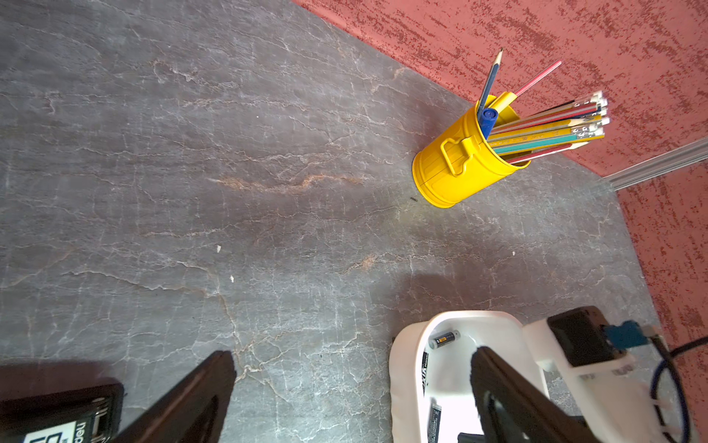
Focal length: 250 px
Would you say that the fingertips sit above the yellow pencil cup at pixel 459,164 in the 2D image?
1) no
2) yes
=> 1)
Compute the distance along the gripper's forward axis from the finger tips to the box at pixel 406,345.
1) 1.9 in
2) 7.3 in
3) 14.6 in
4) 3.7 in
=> 4)
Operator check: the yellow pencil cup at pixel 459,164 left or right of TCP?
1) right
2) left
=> 1)
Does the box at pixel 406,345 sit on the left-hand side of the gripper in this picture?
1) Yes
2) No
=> 2)
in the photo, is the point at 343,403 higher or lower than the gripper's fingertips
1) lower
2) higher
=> 1)
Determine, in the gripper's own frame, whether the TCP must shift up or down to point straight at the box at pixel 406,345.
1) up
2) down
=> 2)
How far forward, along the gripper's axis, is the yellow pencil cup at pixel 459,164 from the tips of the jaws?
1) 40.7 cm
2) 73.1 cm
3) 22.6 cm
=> 3)
